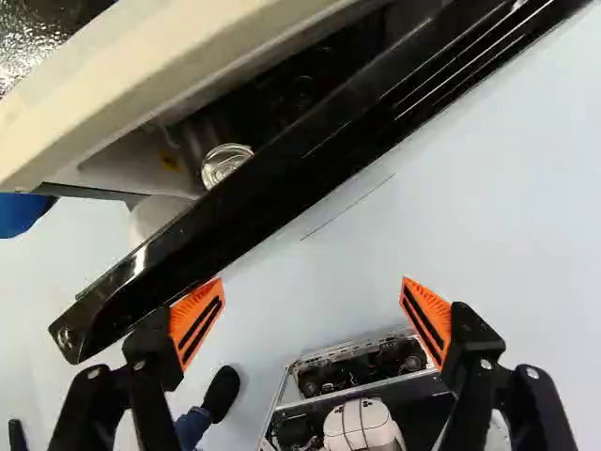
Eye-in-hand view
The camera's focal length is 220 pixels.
Say the depth of pixel (166, 425). [inches] A rough figure will do. Tell me briefly. 3 inches from the camera.
Estimate the distance that separates pixel (507, 402) and pixel (361, 309). [inches] A rough figure will do. Answer in a sentence. I'd say 33 inches.
What's the camera depth reading for pixel (145, 346)? [inches] A rough figure will do. Tell me briefly. Looks like 4 inches.
